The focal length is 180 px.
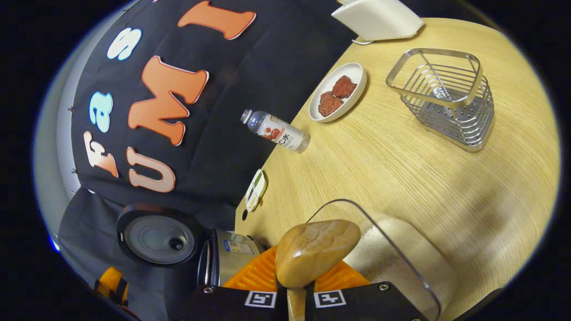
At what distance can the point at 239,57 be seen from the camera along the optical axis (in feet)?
1.72

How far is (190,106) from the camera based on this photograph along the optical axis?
0.59 metres

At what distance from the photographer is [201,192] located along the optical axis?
85.1 centimetres

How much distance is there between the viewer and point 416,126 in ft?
0.67

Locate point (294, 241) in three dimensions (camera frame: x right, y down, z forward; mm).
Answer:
(4, 47, 82)

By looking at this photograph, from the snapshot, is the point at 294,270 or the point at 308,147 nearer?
the point at 294,270

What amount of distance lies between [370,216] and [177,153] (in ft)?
2.58

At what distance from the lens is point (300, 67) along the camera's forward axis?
1.881 feet

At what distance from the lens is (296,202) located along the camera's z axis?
407 mm

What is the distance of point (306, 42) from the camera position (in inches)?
20.22

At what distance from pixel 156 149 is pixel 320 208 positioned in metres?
0.76

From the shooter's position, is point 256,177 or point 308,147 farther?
point 256,177

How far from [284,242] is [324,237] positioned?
23 mm

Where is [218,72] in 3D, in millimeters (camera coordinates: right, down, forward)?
(-247, -366, 542)

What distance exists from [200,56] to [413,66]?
25.88 inches

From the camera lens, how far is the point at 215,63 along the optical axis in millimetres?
518

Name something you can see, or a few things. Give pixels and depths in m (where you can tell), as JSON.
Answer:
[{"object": "wooden table", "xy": [380, 167], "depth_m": 0.242}, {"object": "open cooker", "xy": [170, 239], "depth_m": 0.349}, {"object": "small bottle", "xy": [277, 131], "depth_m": 0.433}, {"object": "little dish", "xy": [256, 189], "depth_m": 0.659}, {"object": "clear rice container", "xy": [392, 255]}, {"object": "wire chopstick holder", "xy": [447, 97]}]

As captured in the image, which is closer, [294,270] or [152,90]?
[294,270]
